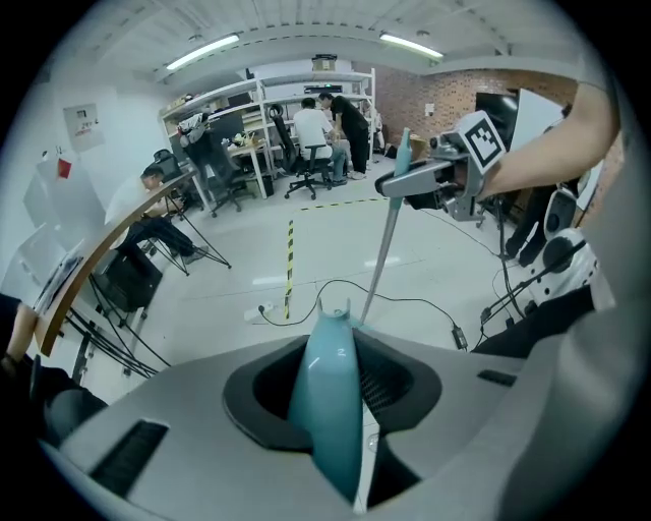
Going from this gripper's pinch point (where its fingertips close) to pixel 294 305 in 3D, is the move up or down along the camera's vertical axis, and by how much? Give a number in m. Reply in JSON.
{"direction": "down", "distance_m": 0.231}

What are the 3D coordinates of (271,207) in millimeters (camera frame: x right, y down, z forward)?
(-713, -636, 1816)

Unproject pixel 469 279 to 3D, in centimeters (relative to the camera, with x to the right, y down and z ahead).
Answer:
(107.0, 16.7, 90.3)

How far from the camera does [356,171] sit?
7.881 ft

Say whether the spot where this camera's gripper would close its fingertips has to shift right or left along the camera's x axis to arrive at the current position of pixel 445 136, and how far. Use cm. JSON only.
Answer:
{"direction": "right", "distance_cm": 16.9}

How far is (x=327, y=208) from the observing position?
1690 millimetres

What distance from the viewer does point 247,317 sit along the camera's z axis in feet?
2.55

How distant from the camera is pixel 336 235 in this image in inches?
51.86

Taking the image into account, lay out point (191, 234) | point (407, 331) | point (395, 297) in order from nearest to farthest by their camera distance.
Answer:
point (407, 331) < point (395, 297) < point (191, 234)

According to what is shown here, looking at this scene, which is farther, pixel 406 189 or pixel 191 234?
pixel 191 234

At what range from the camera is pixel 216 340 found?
69.4cm

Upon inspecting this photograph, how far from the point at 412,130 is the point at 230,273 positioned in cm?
511.2

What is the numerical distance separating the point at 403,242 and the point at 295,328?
105.5 cm

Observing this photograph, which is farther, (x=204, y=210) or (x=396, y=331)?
(x=204, y=210)

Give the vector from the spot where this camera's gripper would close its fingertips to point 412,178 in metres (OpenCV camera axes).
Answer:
(0.104, -0.158, 0.064)

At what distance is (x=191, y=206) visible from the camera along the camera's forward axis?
7.104 feet

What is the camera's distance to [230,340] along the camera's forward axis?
2.300ft

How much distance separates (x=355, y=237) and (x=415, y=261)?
0.52m

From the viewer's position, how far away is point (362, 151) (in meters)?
2.09

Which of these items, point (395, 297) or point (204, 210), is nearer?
point (395, 297)

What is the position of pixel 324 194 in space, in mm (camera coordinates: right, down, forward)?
(-34, -845, 1978)

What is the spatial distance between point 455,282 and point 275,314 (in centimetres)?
122.1

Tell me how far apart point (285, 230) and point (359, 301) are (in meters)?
0.96

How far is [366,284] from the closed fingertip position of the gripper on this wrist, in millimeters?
879

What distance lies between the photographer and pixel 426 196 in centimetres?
22.7

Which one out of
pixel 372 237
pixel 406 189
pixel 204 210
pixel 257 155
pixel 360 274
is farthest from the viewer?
pixel 257 155

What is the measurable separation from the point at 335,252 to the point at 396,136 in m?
5.02
